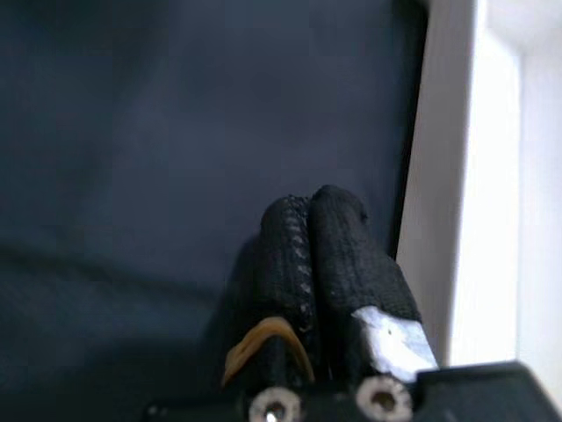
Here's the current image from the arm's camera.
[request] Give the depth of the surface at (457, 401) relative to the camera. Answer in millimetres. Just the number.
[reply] 58
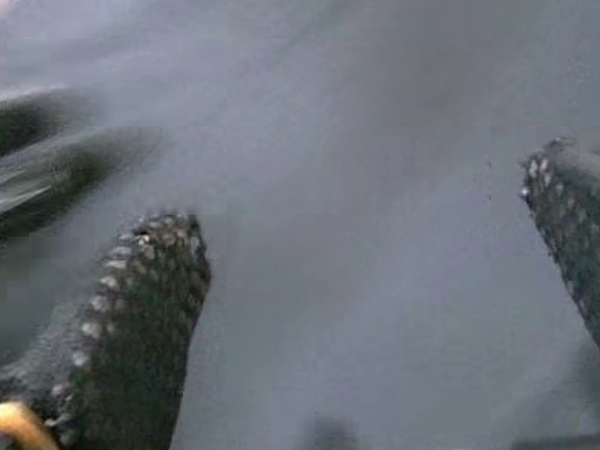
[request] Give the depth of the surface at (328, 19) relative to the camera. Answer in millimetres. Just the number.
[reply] 280
